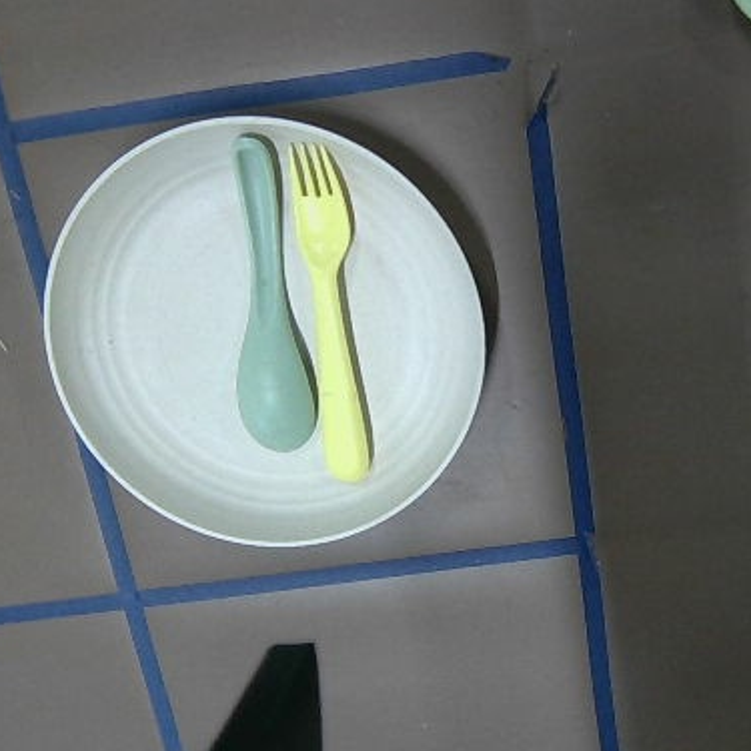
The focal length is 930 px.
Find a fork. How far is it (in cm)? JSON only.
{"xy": [325, 227], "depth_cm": 42.1}
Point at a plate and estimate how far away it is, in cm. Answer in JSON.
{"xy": [147, 305], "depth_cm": 44.3}
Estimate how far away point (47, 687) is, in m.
0.50
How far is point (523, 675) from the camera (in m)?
0.50
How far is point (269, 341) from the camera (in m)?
0.44
